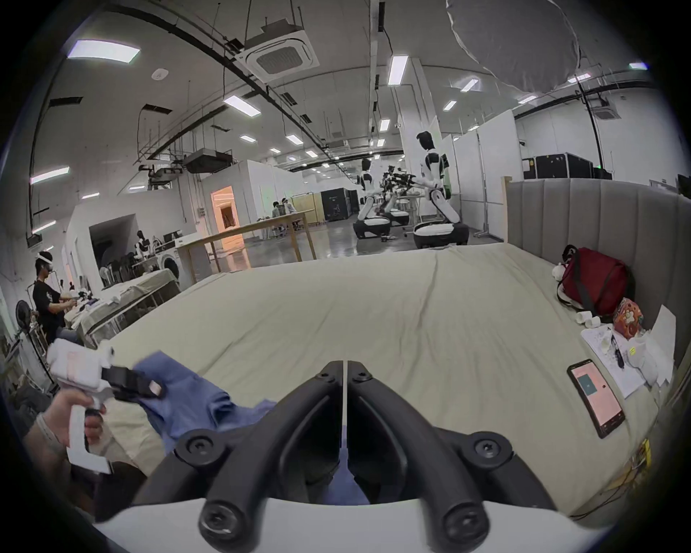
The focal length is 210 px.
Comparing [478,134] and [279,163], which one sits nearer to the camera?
[478,134]

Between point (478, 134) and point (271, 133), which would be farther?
point (271, 133)

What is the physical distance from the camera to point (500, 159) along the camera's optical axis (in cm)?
192.2

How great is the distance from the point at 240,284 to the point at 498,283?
3.755 ft

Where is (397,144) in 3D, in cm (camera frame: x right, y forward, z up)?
(206.4, 698.9, 531.3)

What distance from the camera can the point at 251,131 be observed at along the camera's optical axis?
21.500 ft

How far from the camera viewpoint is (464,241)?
223.7 cm

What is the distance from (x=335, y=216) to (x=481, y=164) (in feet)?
20.046

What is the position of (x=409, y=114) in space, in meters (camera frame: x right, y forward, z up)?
(1.819, 4.462, 4.616)

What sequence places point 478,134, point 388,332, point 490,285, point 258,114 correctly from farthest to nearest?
point 258,114 > point 478,134 > point 490,285 > point 388,332

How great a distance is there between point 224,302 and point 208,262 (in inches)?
97.75

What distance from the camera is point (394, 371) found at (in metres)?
0.333

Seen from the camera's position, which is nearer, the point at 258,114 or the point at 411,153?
the point at 258,114

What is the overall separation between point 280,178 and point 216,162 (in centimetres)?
276.7

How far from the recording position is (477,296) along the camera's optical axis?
0.504 meters

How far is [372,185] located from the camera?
3542 mm

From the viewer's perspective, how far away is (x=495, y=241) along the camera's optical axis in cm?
249.2

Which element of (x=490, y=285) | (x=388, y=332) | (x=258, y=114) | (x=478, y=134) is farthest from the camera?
(x=258, y=114)

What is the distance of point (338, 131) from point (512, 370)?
378.36 inches

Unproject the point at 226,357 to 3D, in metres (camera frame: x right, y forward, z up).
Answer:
(-0.292, 0.425, -0.198)

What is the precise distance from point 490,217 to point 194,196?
8923 millimetres

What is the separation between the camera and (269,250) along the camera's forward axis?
5.164 m

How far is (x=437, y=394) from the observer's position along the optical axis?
0.265 meters
